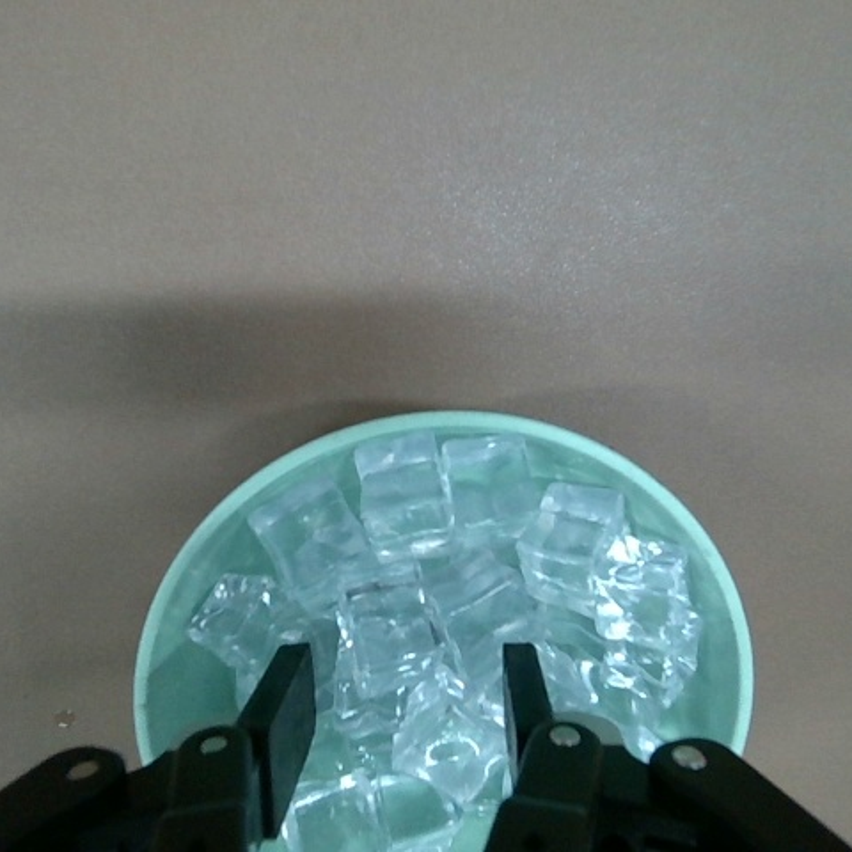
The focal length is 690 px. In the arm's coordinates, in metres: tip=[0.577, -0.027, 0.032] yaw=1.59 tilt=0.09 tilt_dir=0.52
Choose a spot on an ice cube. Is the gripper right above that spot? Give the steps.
Ice cube: pixel (492, 487)
Spot straight below the gripper: (406, 664)
Gap right in the picture ≈ 0.022 m
Gap up in the picture ≈ 0.045 m
Picture right, in the arm's axes = (cos(yaw), sin(yaw)) = (cos(1.59), sin(1.59)) = (-0.019, 1.000)
Picture up, in the arm's axes = (-sin(yaw), cos(yaw)) = (-1.000, -0.019)
Move = gap right × picture right + gap up × picture up = 0.022 × (-0.019, 1.000) + 0.045 × (-1.000, -0.019) = (-0.045, 0.021) m
New position = tip + move = (0.577, -0.027) + (-0.045, 0.021) = (0.532, -0.006) m
Distance to move = √((-0.045)² + 0.021²) = 0.050 m
Lined up (within 0.02 m)? 0.050 ≥ 0.02, so no
